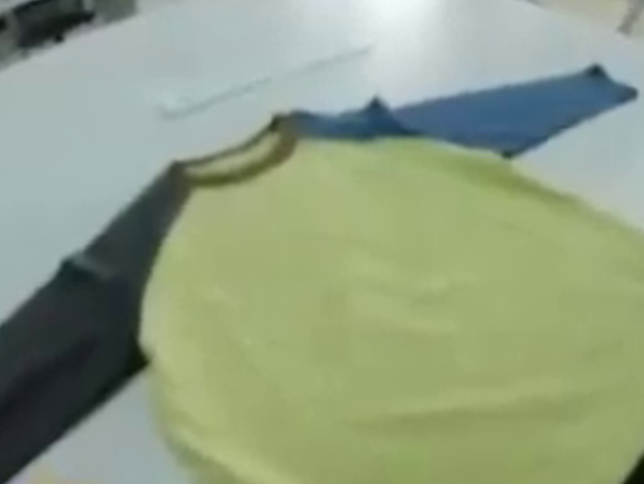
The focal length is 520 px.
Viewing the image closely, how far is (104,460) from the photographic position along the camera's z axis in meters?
0.269

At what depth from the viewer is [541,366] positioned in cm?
28.7

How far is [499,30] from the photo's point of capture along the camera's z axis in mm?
767

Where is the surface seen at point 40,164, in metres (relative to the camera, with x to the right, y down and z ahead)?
(-0.340, -0.095, 0.559)

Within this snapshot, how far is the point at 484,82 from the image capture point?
0.602m

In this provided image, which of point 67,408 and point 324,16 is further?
point 324,16

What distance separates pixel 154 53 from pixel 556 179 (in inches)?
26.42

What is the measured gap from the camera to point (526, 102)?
0.552 metres

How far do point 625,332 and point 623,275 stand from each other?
56 millimetres

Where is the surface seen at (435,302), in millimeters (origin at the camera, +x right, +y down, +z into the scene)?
(74, 40, 337)

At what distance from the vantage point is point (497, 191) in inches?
16.64

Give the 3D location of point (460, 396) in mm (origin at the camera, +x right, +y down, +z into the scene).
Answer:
(77, 87, 280)

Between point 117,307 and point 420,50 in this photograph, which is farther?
point 420,50

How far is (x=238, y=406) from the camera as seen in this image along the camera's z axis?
0.290 m

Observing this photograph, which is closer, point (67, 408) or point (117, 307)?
point (67, 408)

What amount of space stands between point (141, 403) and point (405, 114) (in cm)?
38.8

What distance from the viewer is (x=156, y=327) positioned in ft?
1.109

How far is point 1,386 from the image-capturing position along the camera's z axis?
314 mm

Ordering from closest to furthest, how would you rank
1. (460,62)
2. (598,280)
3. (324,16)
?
(598,280), (460,62), (324,16)

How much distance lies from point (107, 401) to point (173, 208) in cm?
19.2

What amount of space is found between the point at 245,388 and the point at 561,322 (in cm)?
20.3

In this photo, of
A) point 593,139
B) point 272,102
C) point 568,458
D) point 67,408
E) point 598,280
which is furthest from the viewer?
point 272,102

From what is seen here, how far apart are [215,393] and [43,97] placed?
2.194 ft
